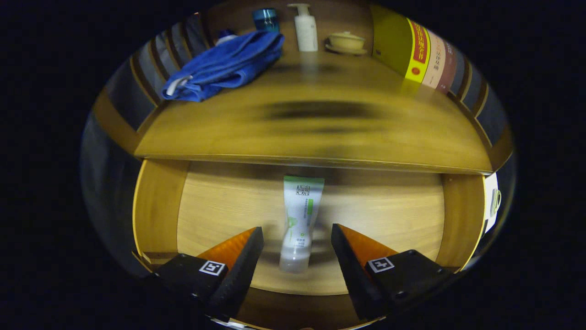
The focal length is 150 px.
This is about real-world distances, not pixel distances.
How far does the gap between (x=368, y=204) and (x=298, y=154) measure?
0.128 meters

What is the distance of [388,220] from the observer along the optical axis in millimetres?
158

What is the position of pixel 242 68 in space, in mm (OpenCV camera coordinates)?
(-59, -129, 118)

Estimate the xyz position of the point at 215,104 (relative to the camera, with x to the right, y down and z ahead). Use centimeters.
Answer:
(-9.2, -8.7, 13.7)

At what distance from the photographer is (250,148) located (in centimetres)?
10.5

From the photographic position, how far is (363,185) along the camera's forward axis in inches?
6.98

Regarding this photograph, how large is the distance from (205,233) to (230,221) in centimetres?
5.4

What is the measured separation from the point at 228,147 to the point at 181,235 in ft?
0.716

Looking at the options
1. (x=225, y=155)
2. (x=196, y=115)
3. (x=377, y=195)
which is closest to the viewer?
(x=225, y=155)

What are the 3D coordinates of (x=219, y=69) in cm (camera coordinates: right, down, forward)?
(-8.6, -12.9, 11.1)

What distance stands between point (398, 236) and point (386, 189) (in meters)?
0.079

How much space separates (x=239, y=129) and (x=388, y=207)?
198 millimetres

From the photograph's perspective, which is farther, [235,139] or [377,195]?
[377,195]

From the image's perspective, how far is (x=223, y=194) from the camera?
0.644 ft

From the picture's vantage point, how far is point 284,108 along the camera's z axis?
0.394 ft

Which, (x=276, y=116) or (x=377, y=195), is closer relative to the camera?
(x=276, y=116)

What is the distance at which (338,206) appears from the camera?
0.173m

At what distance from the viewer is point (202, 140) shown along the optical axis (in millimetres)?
115

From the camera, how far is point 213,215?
7.34 inches

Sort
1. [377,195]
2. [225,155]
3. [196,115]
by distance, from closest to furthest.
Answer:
[225,155]
[196,115]
[377,195]

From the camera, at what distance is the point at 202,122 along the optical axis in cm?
12.7

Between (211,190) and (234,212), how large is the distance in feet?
0.186
